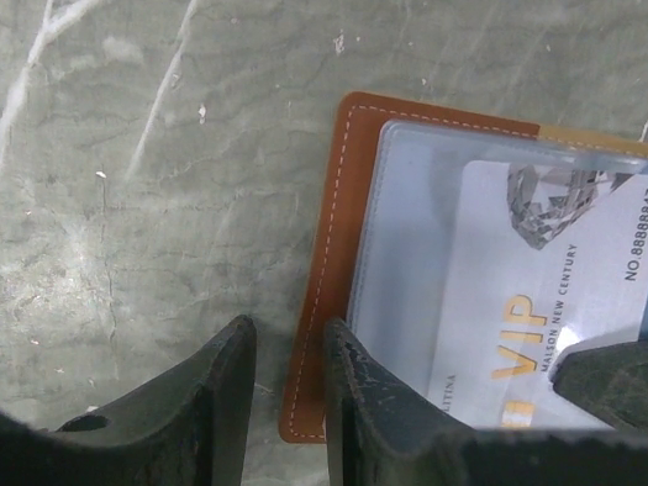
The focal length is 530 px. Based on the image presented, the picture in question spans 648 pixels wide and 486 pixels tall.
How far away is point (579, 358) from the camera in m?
0.152

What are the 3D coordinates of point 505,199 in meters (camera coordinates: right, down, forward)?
(0.049, -0.012, 0.146)

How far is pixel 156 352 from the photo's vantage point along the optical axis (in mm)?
148

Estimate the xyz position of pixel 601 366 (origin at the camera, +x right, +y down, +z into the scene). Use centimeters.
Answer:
(7.7, 3.4, 14.7)

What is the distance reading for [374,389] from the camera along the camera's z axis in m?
0.091

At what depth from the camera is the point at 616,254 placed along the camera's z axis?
150 millimetres

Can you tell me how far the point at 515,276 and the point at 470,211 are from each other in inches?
0.91

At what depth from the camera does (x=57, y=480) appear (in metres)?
0.041

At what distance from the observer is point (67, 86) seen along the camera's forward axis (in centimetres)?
12.7

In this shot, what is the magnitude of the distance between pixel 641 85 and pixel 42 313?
17.7 cm

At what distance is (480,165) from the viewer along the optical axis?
0.145 m

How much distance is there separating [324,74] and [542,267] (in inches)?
3.13

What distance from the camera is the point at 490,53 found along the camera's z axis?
0.143 meters

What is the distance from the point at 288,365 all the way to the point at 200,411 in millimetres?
77

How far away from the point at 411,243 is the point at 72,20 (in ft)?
0.329

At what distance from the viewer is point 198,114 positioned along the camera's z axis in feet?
0.439

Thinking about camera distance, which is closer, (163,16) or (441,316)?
(163,16)

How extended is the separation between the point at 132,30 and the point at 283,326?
0.282 feet

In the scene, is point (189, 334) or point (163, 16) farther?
point (189, 334)

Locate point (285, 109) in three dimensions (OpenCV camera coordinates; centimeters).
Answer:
(-1.0, -3.4, 13.7)

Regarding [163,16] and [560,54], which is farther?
[560,54]
